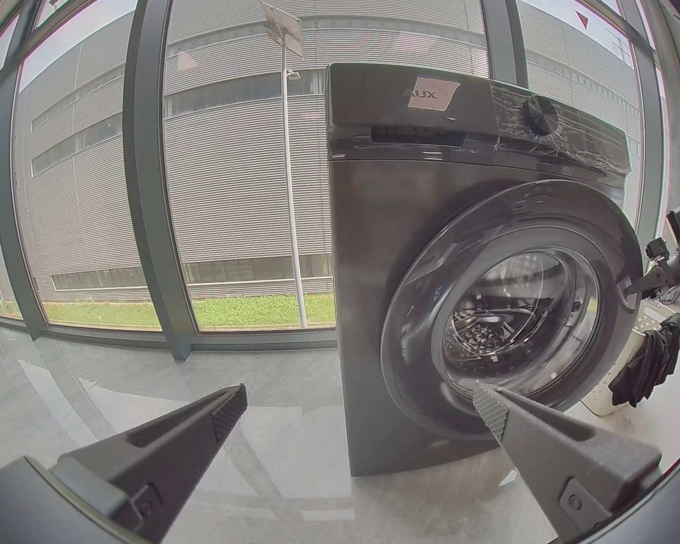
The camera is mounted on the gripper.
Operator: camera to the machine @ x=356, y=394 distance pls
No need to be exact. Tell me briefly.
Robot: Close to 389 millimetres.
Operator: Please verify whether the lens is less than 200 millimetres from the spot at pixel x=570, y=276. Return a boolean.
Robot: false
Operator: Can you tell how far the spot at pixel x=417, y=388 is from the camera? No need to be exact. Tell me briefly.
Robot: That's 350 millimetres.
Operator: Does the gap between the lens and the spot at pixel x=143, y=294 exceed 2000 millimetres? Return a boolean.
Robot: false
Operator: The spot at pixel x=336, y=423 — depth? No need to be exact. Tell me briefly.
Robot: It's roughly 693 millimetres from the lens.
